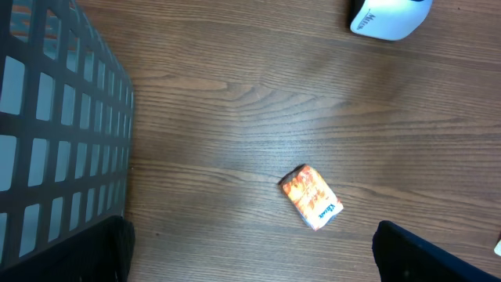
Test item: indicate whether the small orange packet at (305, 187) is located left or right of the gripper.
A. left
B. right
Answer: B.
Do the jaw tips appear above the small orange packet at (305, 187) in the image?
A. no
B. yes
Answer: A.
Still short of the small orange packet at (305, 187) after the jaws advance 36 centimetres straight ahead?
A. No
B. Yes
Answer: A.
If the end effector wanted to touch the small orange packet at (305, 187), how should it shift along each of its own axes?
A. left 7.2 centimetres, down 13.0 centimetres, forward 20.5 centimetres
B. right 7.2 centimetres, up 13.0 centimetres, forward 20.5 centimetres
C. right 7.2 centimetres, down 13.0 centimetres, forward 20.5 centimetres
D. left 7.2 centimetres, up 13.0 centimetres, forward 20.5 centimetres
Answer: C.
